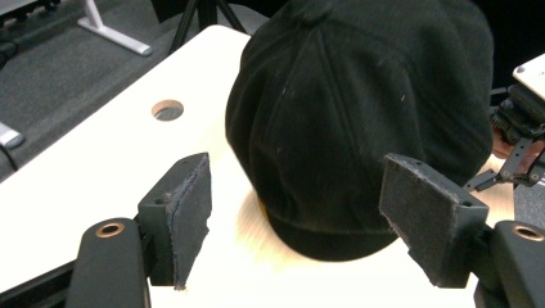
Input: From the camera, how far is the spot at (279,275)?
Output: 30.7 cm
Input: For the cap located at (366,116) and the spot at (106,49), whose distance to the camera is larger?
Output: the spot at (106,49)
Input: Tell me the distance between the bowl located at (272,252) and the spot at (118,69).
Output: bowl not found
